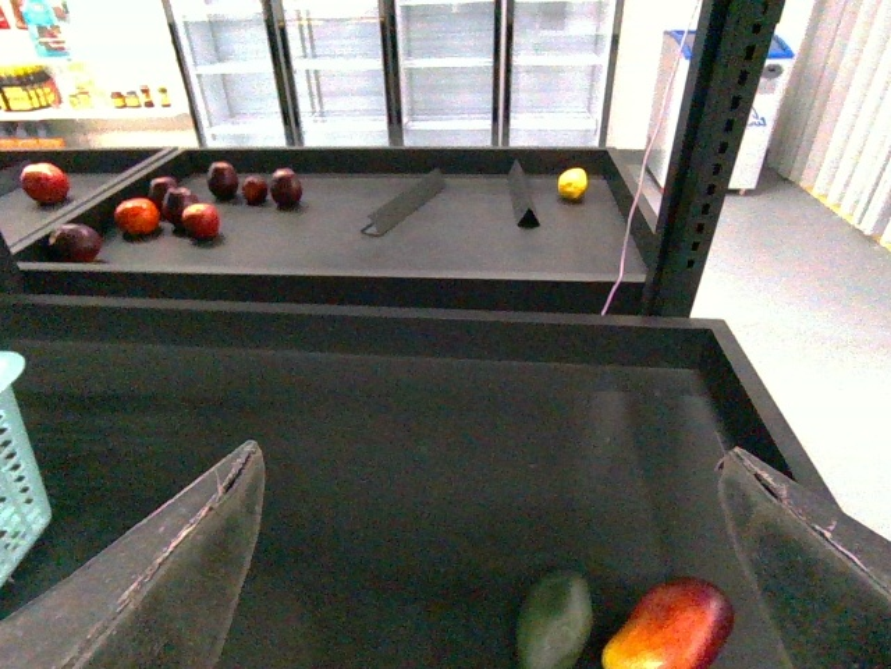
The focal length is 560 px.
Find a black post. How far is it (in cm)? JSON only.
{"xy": [734, 34], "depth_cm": 58.1}
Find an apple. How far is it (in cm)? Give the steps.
Pixel: (45, 181)
Endpoints: (44, 163), (44, 204)
Size in pixels = 204 - 163 = 41 px
Real size ≈ 9.8 cm
Distance = focal length · real size / size in pixels = 560 · 9.8 / 41 = 133.9 cm
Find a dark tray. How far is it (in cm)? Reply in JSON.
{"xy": [455, 456], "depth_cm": 65.0}
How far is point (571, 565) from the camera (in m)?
0.524
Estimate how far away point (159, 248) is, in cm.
113.6
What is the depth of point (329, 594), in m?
0.505
